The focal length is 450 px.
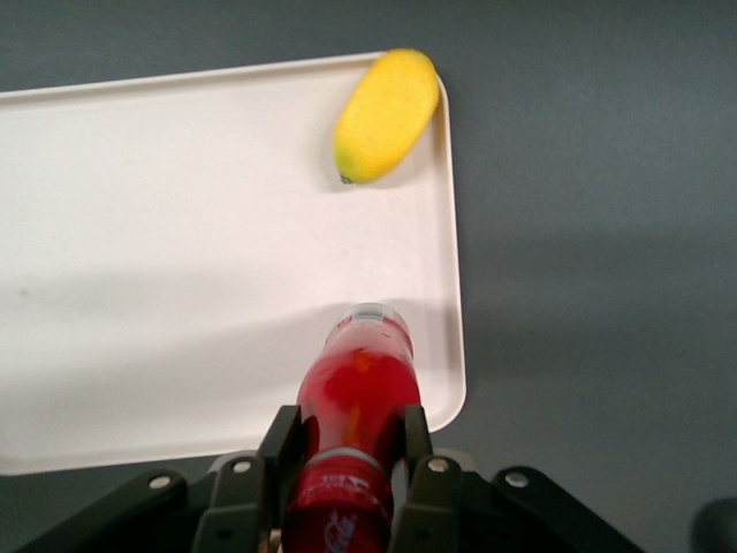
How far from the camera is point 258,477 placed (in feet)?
0.355

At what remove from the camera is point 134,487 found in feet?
0.329

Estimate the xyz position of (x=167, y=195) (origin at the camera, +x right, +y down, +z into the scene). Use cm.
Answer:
(-14.1, -5.6, 30.2)

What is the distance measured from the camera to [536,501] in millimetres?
92

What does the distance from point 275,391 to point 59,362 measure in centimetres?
16.0

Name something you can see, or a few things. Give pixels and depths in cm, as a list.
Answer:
- beige tray (174, 288): 31.6 cm
- coke bottle (354, 391): 14.6 cm

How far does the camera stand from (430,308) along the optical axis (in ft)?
1.069

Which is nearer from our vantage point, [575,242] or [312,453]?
[312,453]

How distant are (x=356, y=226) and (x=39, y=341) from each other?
0.246 metres

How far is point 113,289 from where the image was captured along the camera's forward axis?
31.4cm

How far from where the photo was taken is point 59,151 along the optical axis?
0.293 metres

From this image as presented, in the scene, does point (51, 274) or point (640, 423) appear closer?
point (51, 274)

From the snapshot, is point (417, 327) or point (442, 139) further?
point (417, 327)

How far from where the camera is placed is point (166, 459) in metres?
0.346

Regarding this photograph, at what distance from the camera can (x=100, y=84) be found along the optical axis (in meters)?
0.284

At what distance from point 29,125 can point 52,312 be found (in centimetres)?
12.9

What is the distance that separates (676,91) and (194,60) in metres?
0.322

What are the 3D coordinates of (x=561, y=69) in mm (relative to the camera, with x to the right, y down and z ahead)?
(125, -138, 293)
